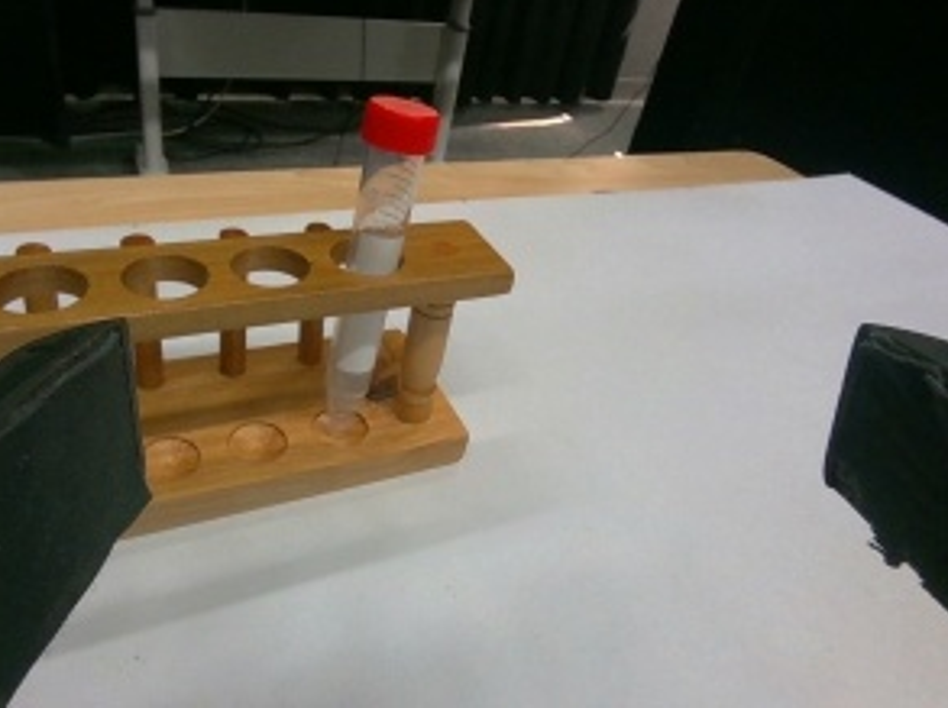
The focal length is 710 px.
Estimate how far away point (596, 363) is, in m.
0.335
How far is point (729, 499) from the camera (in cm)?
27.7
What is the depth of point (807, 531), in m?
0.269
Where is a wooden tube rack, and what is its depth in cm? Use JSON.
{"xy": [244, 450], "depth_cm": 24.1}
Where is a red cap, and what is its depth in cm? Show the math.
Location: (399, 121)
Opposite edges: (363, 120), (433, 131)
Span in the image = √((433 − 363)² + (131 − 120)²) = 71 px
Actual span ≈ 1.9 cm
Depth = focal length × actual span ÷ span in the image = 710 × 1.9 ÷ 71 = 19.0 cm
